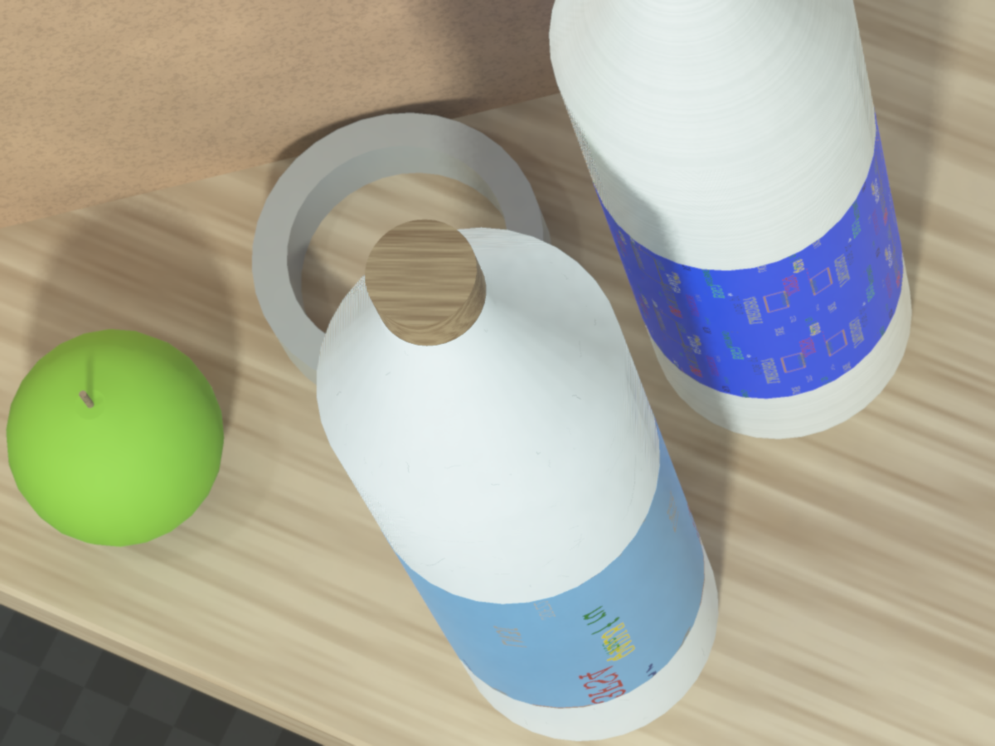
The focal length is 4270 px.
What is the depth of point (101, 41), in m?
1.379
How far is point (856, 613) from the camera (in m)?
1.398
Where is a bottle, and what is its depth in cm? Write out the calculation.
Location: (520, 477)
Edge pixels: (394, 551), (647, 400)
Size in pixels = √((647 - 394)² + (551 - 400)²) = 295 px
Physical size ≈ 8.7 cm
Depth = focal length · physical size / size in pixels = 4270 · 8.7 / 295 = 125.9 cm
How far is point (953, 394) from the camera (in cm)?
141.8
